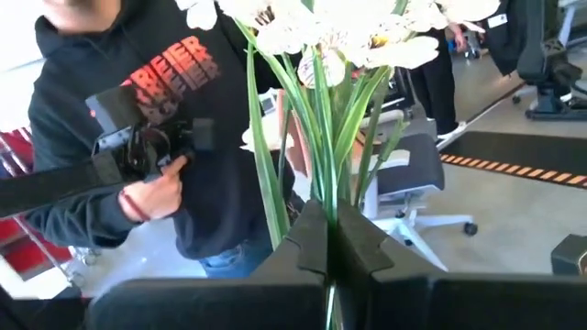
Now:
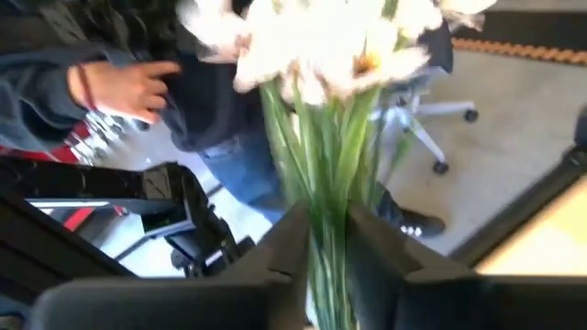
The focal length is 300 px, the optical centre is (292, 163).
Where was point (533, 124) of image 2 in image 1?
[532, 240]
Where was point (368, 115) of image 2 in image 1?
moved
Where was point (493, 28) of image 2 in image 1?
[480, 148]
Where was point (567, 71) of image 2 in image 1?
[555, 189]
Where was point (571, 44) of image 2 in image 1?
[554, 166]
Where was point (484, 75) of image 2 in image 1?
[478, 189]
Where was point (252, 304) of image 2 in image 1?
on the gripper
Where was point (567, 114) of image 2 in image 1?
[564, 232]
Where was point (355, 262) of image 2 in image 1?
on the gripper
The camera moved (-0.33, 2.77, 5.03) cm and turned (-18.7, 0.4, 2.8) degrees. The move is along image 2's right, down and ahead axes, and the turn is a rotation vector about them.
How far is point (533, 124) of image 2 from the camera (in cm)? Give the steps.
Match in image 1: (532, 240)
Lens distortion: small
With the camera's turn undone = (532, 240) rotated by (18.7, -0.4, -2.8) degrees = (524, 129)
Parallax in x = 524 − 533 = -9 px, too small to triangulate
Depth by eye ≈ 148.6 cm
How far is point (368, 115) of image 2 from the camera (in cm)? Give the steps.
Match in image 1: it moved, so can't triangulate
Depth by eye ≈ 10.2 cm
